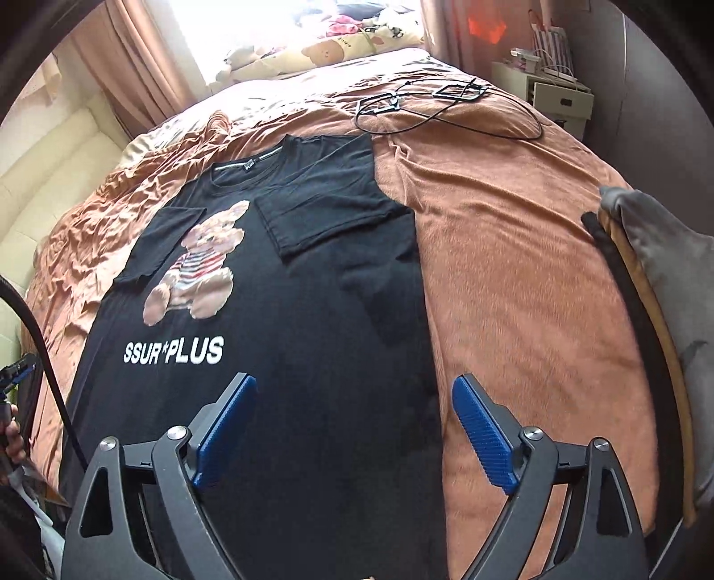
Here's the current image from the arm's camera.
- farther from lens, pixel (306, 65) or pixel (516, 110): pixel (306, 65)
- d(pixel (224, 74), pixel (516, 110)) (m): 1.55
- pixel (520, 326)-pixel (345, 116) closer to camera: pixel (520, 326)
